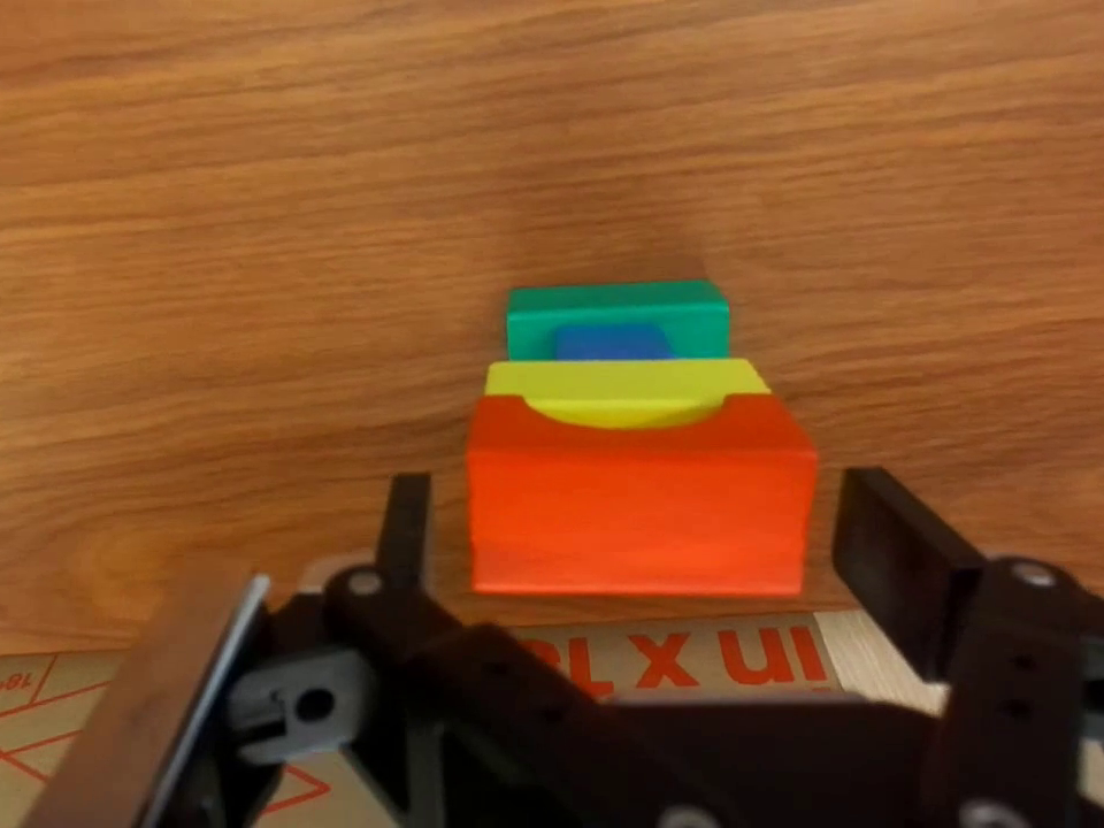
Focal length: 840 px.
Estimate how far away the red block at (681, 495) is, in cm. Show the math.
Real size ≈ 6.2 cm
Edge pixels: (469, 495), (812, 495)
Apparent size = 812 - 469 = 343 px
Depth = focal length * real size / apparent size = 840 * 6.2 / 343 = 15.2 cm
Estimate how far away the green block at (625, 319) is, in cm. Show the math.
Real size ≈ 5.9 cm
Edge pixels: (507, 321), (728, 319)
Apparent size = sqrt((728 - 507)^2 + (321 - 319)^2) = 221 px
Depth = focal length * real size / apparent size = 840 * 5.9 / 221 = 22.4 cm
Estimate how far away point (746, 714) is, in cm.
9.4
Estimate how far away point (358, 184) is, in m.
0.249
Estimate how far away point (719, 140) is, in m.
0.238
